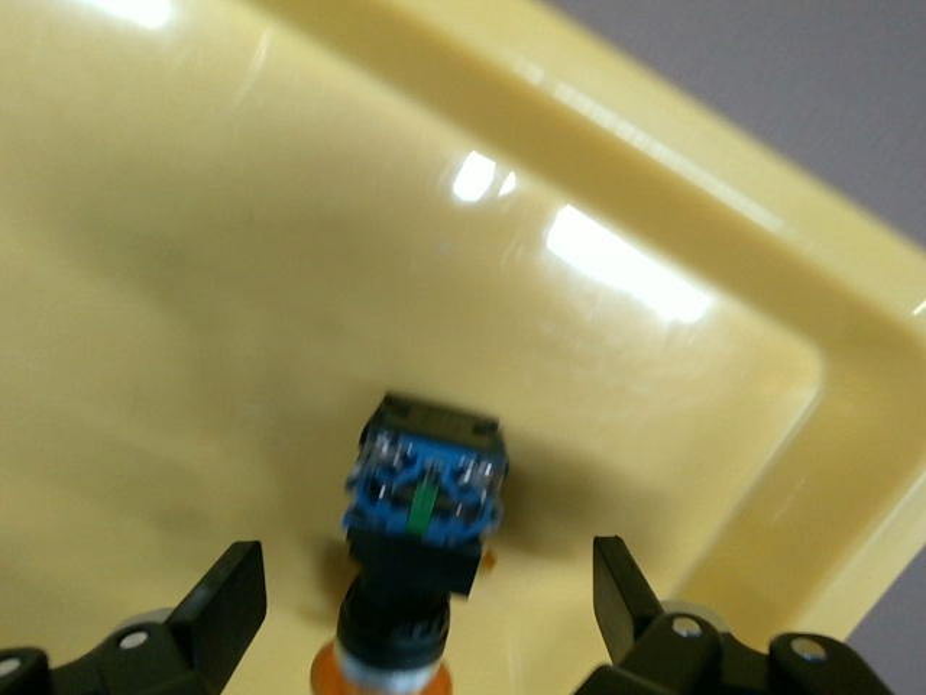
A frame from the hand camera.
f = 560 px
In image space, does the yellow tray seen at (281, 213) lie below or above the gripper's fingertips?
In the picture, the yellow tray seen at (281, 213) is above the gripper's fingertips.
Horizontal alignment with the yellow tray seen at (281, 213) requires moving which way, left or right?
Left for the yellow tray seen at (281, 213).
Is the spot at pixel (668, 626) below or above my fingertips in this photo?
The spot at pixel (668, 626) appears below the fingertips in the photo.
